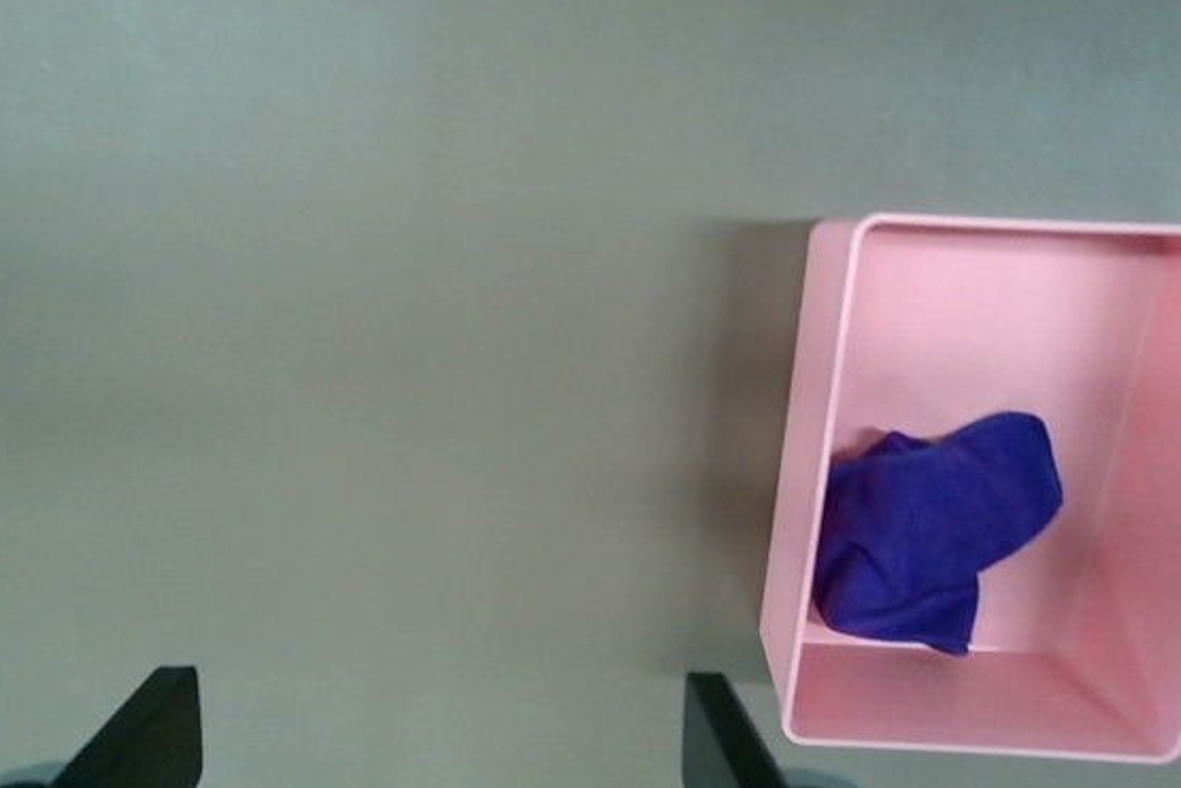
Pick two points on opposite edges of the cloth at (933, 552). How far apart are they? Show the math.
Real size ≈ 14.8 cm
Edges: (917, 642), (956, 430)
Size in the image = √((956 - 917)² + (642 - 430)²) = 216 px
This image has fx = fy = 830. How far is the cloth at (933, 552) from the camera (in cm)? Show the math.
Depth = focal length × real size / size in the image = 830 × 14.8 / 216 = 56.9 cm
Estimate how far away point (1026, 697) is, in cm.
54.6
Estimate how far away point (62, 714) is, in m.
0.64
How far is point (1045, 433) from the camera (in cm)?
54.0
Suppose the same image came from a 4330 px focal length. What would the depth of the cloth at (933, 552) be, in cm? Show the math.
Depth = focal length × real size / size in the image = 4330 × 14.8 / 216 = 296.7 cm
